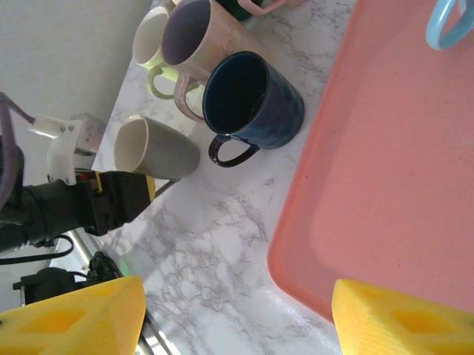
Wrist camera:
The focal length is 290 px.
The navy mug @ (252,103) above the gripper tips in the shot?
yes

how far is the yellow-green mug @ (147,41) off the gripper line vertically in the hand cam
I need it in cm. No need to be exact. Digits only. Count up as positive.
8

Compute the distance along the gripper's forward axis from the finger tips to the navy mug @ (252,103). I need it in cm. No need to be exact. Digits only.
31

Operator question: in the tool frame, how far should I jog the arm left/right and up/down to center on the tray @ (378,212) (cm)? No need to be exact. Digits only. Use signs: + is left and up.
(-13, -7)

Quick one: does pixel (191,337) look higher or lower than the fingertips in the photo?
lower

